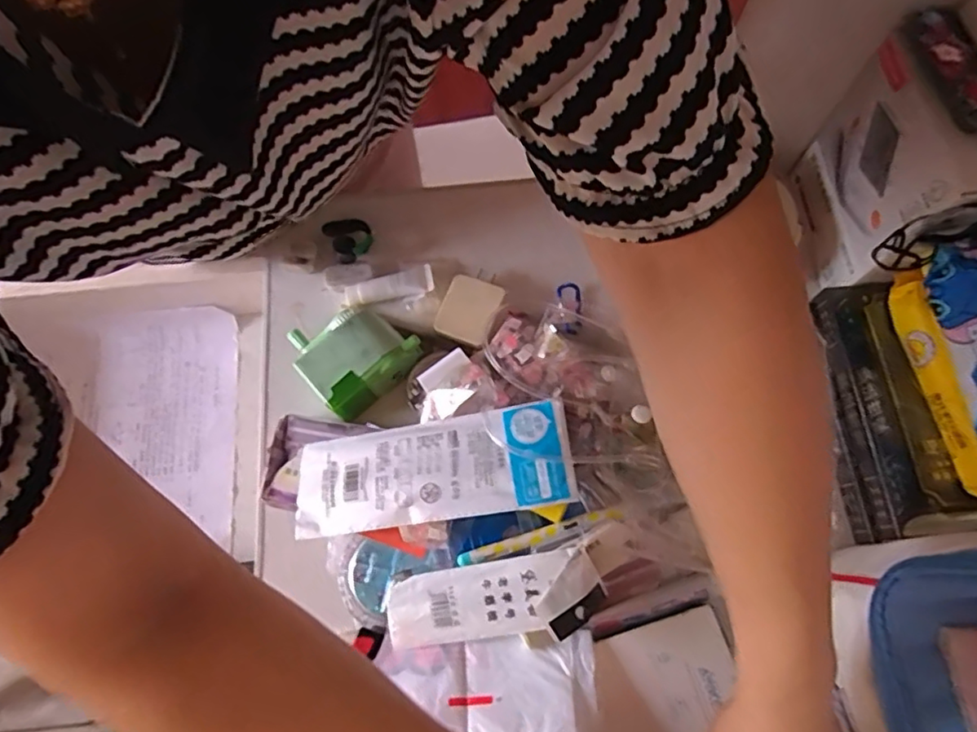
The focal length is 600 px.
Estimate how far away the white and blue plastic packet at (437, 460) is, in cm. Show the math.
Opposite edges: (297, 498), (570, 451)
Physical size ≈ 19.6 cm
Size in pixels = √((570 - 297)² + (498 - 451)²) = 277 px
Distance = focal length · physical size / size in pixels = 600 · 19.6 / 277 = 42.5 cm
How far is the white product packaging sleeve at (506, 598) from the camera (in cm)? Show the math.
Opposite edges: (388, 625), (599, 586)
Physical size ≈ 14.7 cm
Size in pixels = √((599 - 388)² + (625 - 586)²) = 215 px
Distance = focal length · physical size / size in pixels = 600 · 14.7 / 215 = 41.0 cm
